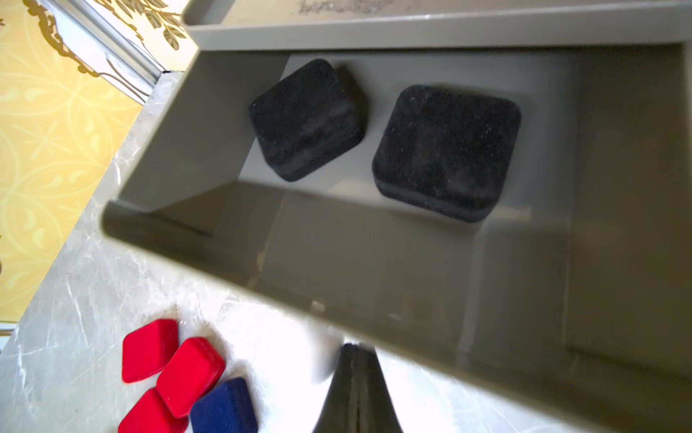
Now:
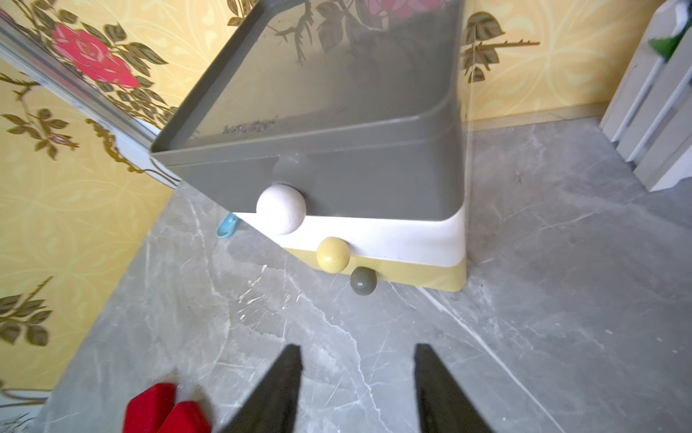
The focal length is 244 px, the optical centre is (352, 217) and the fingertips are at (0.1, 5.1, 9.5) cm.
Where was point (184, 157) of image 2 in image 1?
[241, 39]
